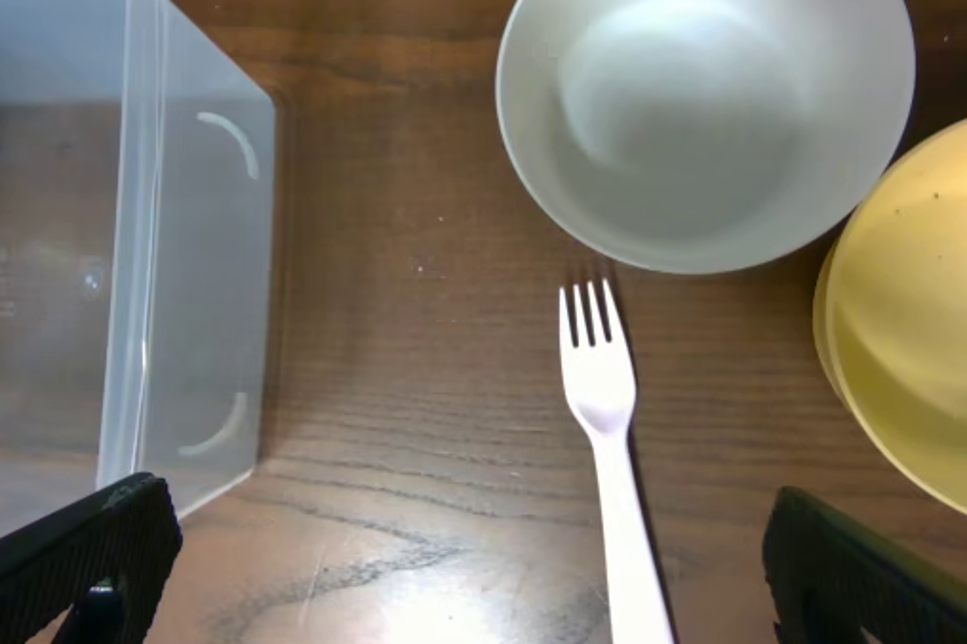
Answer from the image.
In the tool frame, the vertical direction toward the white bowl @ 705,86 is up.
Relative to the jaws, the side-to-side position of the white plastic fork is 5 cm to the right.
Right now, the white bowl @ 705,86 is 20 cm from the gripper tips.
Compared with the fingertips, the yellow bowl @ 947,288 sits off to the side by 17 cm to the right.
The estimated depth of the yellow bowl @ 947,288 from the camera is 21 cm.
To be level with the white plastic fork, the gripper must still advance 13 cm.
